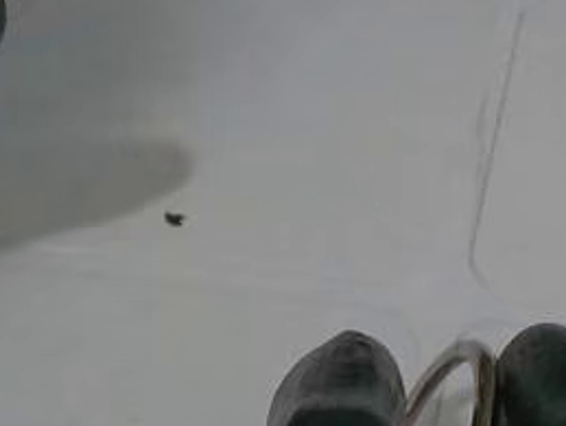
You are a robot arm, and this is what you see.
**Question:** What depth would a depth sensor at the camera report for the surface at (x=320, y=171)?
**Answer:** 6.5in

**Question:** From where this photo was taken, how far away is the surface at (x=210, y=407)?
**Answer:** 5.1in

**Question:** Which is closer: the surface at (x=226, y=119), the surface at (x=88, y=247)?
**Answer:** The surface at (x=88, y=247)

**Question:** What distance separates the surface at (x=12, y=132) from the camera?
**Answer:** 6.8in

**Question:** What's the range from the camera to the surface at (x=20, y=158)?
**Answer:** 6.6in

